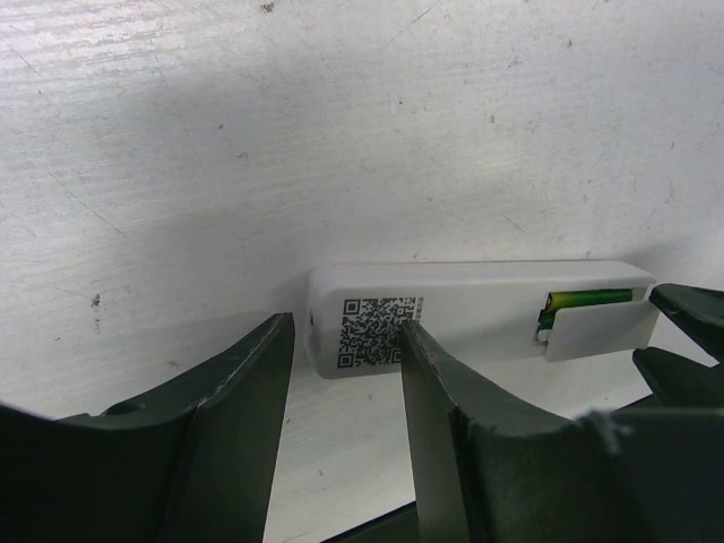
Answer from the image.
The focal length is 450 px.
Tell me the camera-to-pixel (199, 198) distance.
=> about 13.2 cm
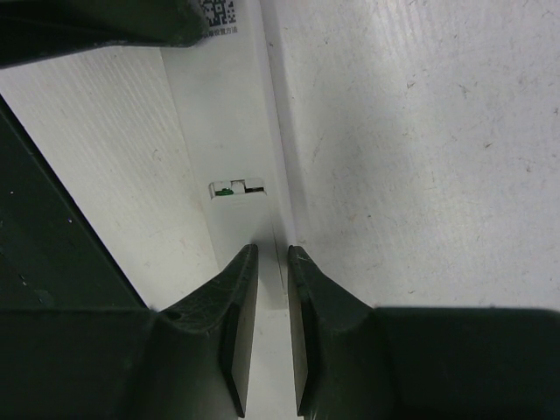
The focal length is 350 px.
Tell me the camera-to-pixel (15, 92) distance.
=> about 16.1 cm
